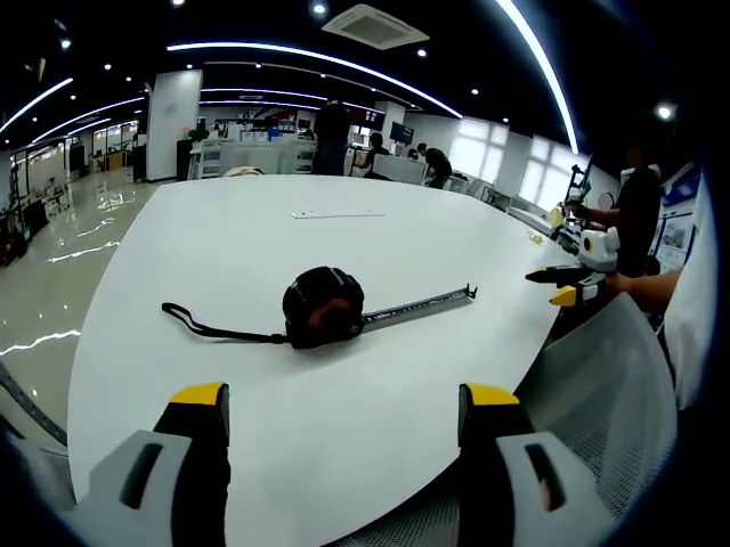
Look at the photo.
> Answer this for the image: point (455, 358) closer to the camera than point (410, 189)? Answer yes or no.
Yes.
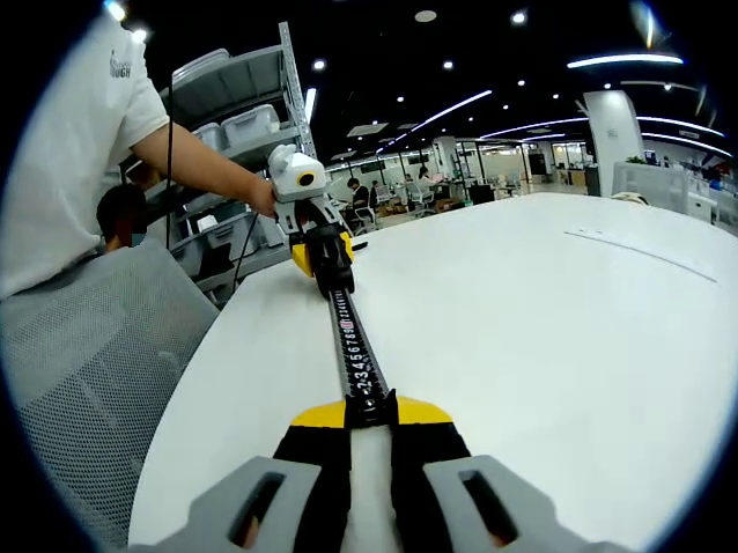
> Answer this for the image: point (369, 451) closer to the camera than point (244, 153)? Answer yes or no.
Yes.
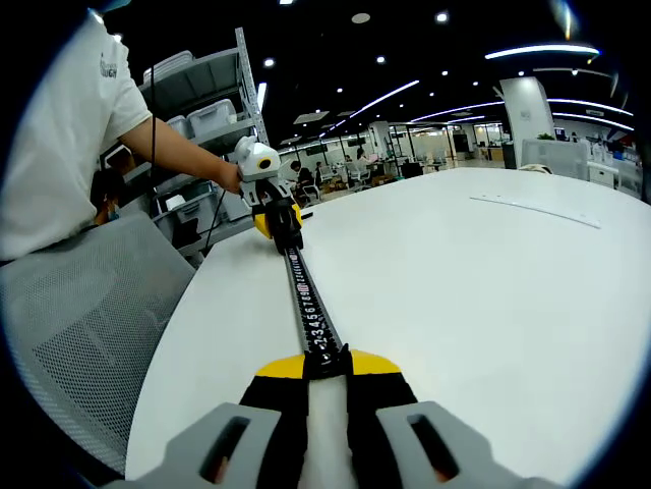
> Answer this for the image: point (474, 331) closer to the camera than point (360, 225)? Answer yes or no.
Yes.
